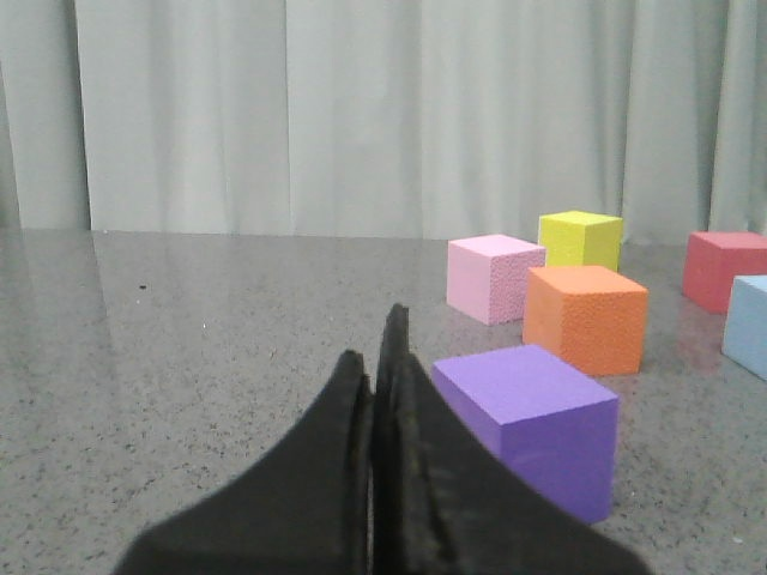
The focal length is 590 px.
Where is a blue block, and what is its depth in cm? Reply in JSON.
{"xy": [744, 346], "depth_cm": 41.5}
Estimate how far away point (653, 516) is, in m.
0.266
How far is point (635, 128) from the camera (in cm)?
73.0
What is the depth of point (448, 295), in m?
0.538
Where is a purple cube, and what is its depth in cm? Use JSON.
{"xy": [539, 413], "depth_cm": 23.7}
